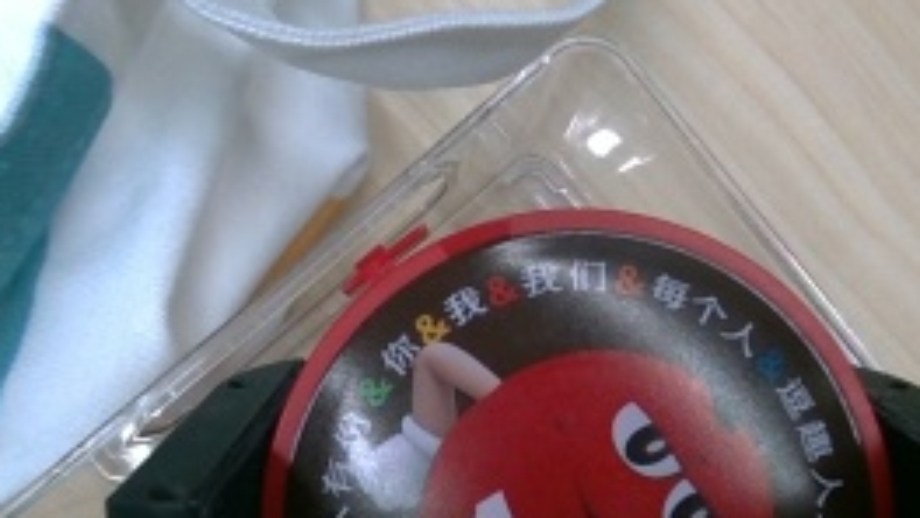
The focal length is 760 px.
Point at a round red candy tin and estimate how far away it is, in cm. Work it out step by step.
Pixel: (578, 481)
Edges: (267, 493), (886, 493)
Span in the image = 886 - 267 = 619 px
Physical span ≈ 6.2 cm
Distance = focal length * physical span / span in the image = 760 * 6.2 / 619 = 7.6 cm
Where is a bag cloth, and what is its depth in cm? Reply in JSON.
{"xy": [57, 141], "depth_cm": 12.6}
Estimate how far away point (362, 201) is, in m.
0.21
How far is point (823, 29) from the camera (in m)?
0.23
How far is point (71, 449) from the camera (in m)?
0.15
